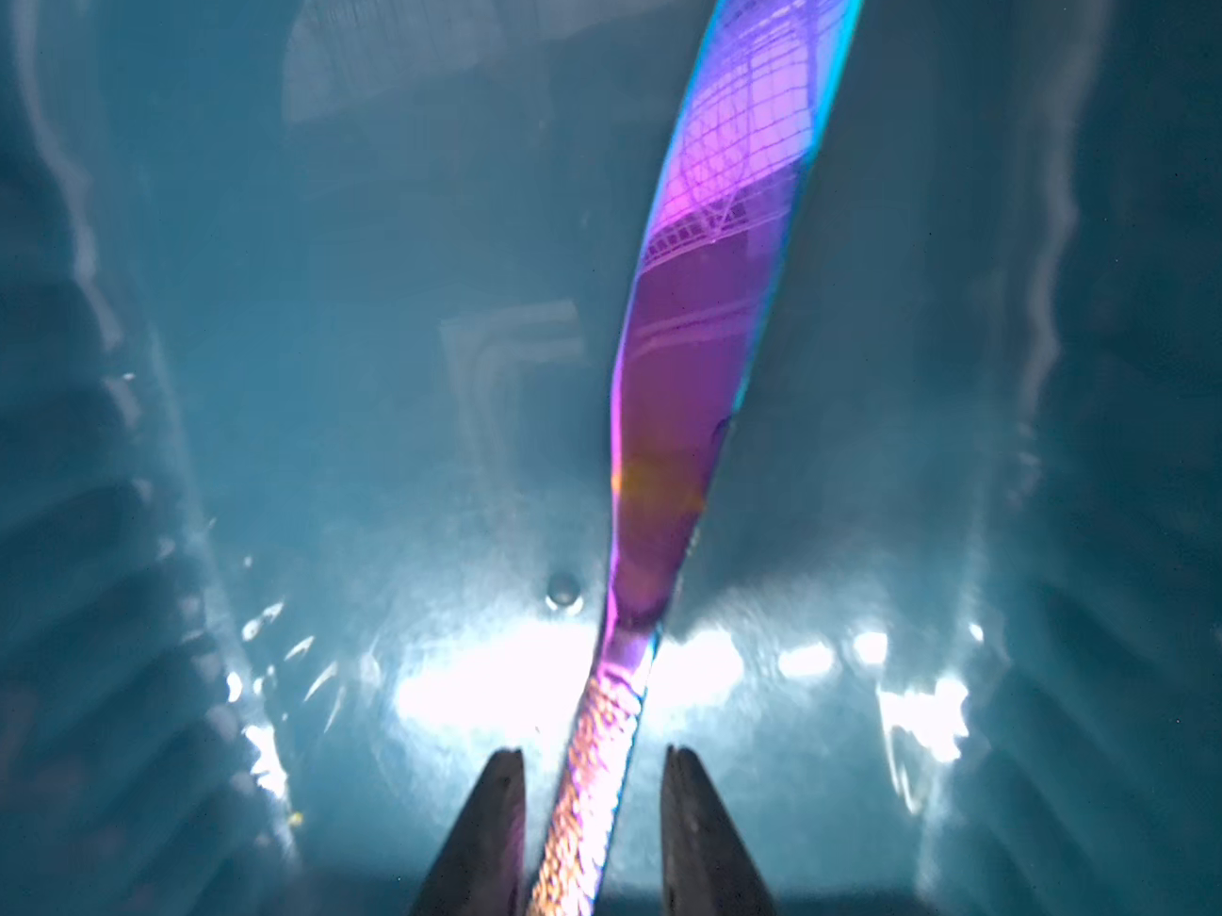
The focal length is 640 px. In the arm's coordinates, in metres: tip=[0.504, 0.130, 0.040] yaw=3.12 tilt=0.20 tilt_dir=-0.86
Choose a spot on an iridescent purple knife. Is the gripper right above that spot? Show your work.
Iridescent purple knife: at (712, 291)
Spot straight below the gripper: (590, 746)
Gap right in the picture ≈ 0.016 m
Gap up in the picture ≈ 0.067 m
Picture right, in the arm's axes = (cos(yaw), sin(yaw)) = (cos(3.12), sin(3.12)) = (-1.000, 0.022)
Picture up, in the arm's axes = (-sin(yaw), cos(yaw)) = (-0.022, -1.000)
Move = gap right * picture right + gap up * picture up = 0.016 * (-1.000, 0.022) + 0.067 * (-0.022, -1.000) = (-0.017, -0.067) m
Goal = tip + move = (0.504, 0.130) + (-0.017, -0.067) = (0.487, 0.063) m
Length of the move = sqrt((-0.017)^2 + (-0.067)^2) = 0.069 m
Lined up (within 0.02 m)? 0.069 >= 0.02, so no
